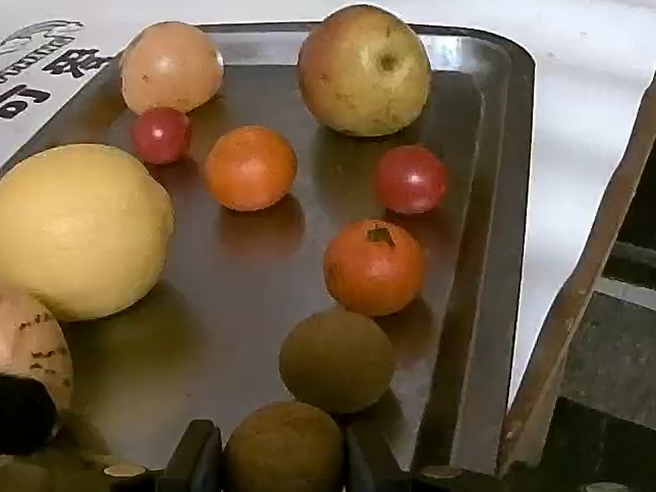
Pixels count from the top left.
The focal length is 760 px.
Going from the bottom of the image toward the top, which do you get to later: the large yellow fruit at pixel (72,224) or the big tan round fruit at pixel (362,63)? the big tan round fruit
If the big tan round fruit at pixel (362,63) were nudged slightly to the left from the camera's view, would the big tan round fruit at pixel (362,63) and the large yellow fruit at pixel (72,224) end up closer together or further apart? closer together
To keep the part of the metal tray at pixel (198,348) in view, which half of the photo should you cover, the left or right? right
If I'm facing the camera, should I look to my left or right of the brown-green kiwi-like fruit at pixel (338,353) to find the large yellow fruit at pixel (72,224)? right
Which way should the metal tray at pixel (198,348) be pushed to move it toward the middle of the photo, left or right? right
